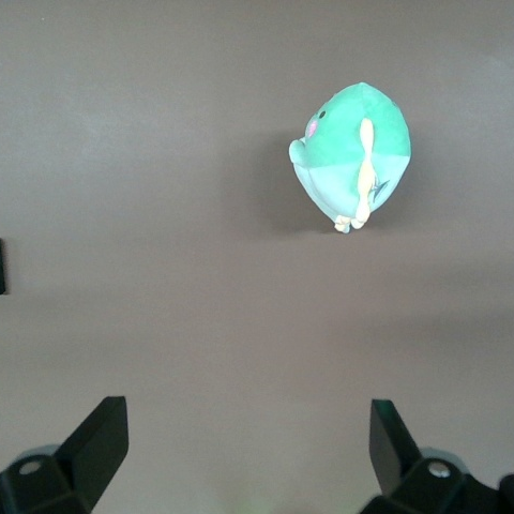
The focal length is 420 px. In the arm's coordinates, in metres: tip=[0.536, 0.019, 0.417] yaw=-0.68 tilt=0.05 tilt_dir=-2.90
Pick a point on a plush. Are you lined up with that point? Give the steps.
Plush: pixel (349, 157)
Spot straight below the gripper: (279, 253)
Error right in the picture ≈ 0.071 m
Error up in the picture ≈ 0.116 m
Picture right, in the arm's axes = (cos(yaw), sin(yaw)) = (cos(-0.68), sin(-0.68)) = (0.778, -0.629)
Picture up, in the arm's axes = (-sin(yaw), cos(yaw)) = (0.629, 0.778)
Move = error right × picture right + error up × picture up = 0.071 × (0.778, -0.629) + 0.116 × (0.629, 0.778) = (0.128, 0.046) m
New position = tip + move = (0.536, 0.019) + (0.128, 0.046) = (0.664, 0.065) m
Length of the move = √(0.128² + 0.046²) = 0.136 m
Lined up (within 0.02 m)? 0.136 ≥ 0.02, so no
